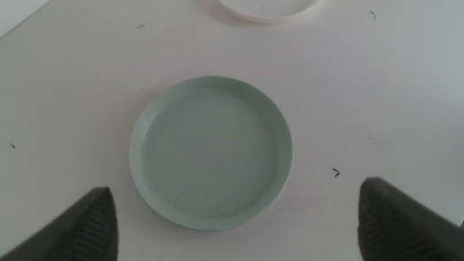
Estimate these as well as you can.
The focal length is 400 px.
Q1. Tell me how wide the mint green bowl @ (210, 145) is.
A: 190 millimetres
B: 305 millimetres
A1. A: 190 millimetres

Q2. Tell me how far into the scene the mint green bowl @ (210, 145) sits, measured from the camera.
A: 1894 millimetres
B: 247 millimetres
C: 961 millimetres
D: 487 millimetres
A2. D: 487 millimetres

